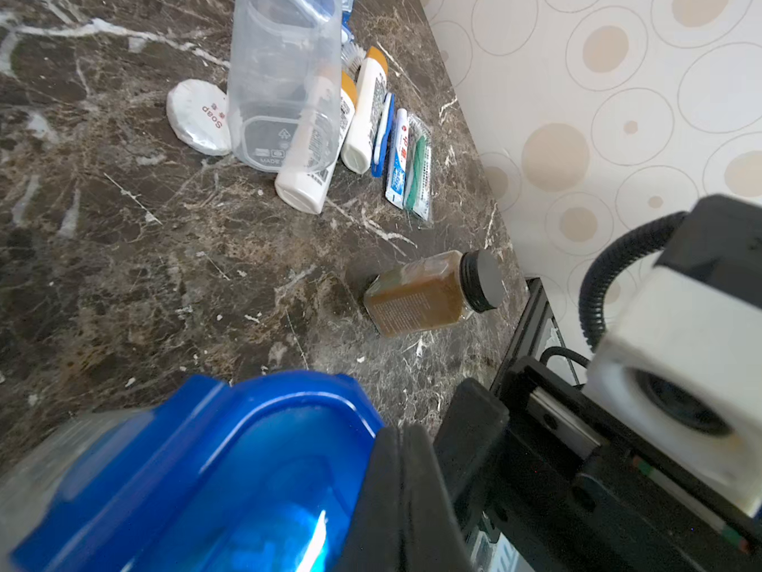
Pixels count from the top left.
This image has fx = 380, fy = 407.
**Question:** The small brown jar: how long?
**Answer:** 11.1 centimeters

**Question:** Guess how far the round white soap packet at pixel (194, 100) is from the lens.
**Answer:** 23.4 centimeters

